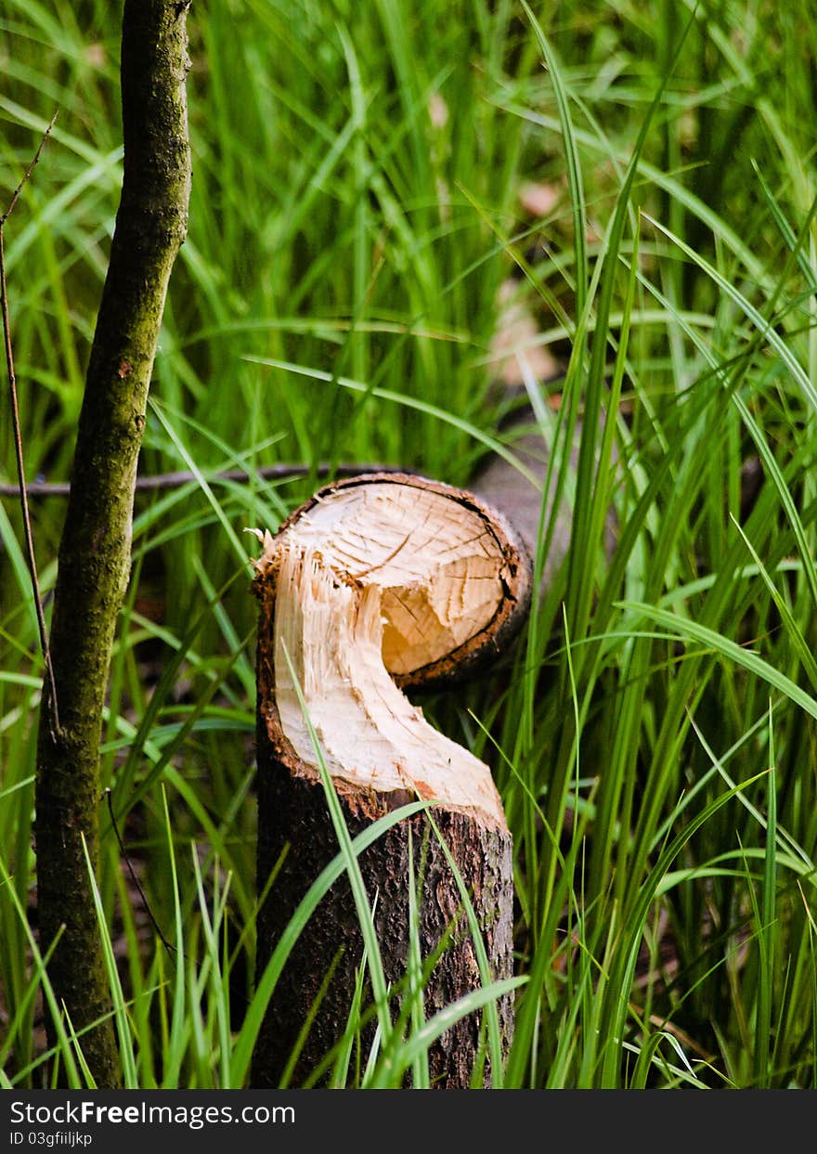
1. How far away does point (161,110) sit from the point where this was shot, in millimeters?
Close to 595 mm.
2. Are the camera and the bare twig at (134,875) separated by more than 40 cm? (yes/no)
yes
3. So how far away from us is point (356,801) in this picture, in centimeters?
Depth: 65 cm.
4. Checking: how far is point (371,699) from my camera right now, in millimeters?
The camera is 698 mm from point (371,699).
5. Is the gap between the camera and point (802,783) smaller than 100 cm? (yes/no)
yes
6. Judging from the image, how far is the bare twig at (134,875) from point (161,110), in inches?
Somewhere around 13 in.
